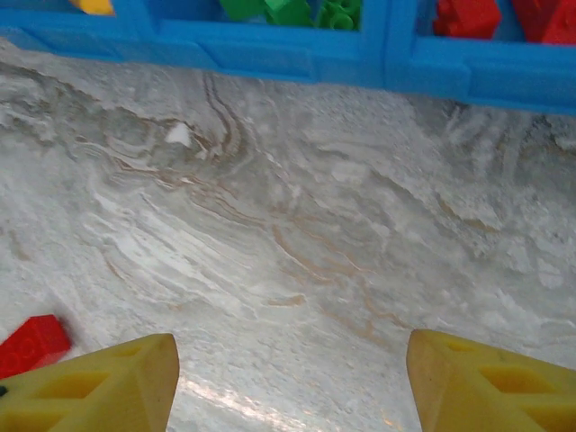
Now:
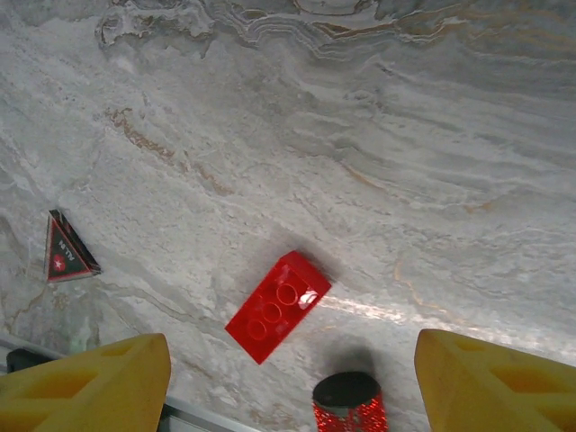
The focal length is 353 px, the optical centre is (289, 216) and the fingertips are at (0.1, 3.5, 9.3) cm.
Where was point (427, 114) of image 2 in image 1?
[160, 235]
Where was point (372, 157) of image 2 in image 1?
[123, 256]
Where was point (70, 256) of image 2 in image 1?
out of view
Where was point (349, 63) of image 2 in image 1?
[126, 188]
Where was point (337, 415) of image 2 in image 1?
out of view
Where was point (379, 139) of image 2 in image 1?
[130, 244]
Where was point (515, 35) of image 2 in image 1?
[213, 199]
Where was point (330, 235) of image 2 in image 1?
[84, 307]
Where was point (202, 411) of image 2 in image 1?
out of view
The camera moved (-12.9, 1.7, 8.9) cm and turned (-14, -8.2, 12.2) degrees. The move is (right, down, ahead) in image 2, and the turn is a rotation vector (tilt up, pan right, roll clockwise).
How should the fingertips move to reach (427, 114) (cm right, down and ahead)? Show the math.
Same point in image 1: (160, 235)
Lens distortion: small
Without the rotation = (160, 235) rotated by (14, 8.2, -12.2) degrees = (211, 170)
Shift in x = 211 - 427 = -216 px
Pixels from centre = 211 - 289 = -78 px
Depth = (focal length * move right - pixels from centre * move ahead) / shift = (353 * (-12.9) - (-78) * 8.9) / (-216) = (-4553.7 - (-694.2)) / (-216) = -3859.5 / (-216) = 17.9 cm
Right of the camera = (x - centre x) * depth / focal length = (427 - 289) * 17.9 / 353 = 7.0 cm
Down from the camera = (y - centre y) * depth / focal length = (114 - 216) * 17.9 / 353 = -5.2 cm
Offset = (right, down, depth) - fingertips = (7.0, -5.2, 17.9) - (0.1, 3.5, 9.3) = (6.9, -8.7, 8.6) cm
Would closing now pinch that exact spot? no
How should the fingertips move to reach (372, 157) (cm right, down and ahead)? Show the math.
Same point in image 1: (123, 256)
Lens distortion: small
Without the rotation = (123, 256) rotated by (14, 8.2, -12.2) degrees = (184, 197)
Shift in x = 184 - 372 = -188 px
Pixels from centre = 184 - 289 = -105 px
Depth = (focal length * move right - pixels from centre * move ahead) / shift = (353 * (-12.9) - (-105) * 8.9) / (-188) = (-4553.7 - (-934.5)) / (-188) = -3619.2 / (-188) = 19.3 cm
Right of the camera = (x - centre x) * depth / focal length = (372 - 289) * 19.3 / 353 = 4.5 cm
Down from the camera = (y - centre y) * depth / focal length = (157 - 216) * 19.3 / 353 = -3.2 cm
Offset = (right, down, depth) - fingertips = (4.5, -3.2, 19.3) - (0.1, 3.5, 9.3) = (4.4, -6.7, 10.0) cm
Would closing now pinch that exact spot? no
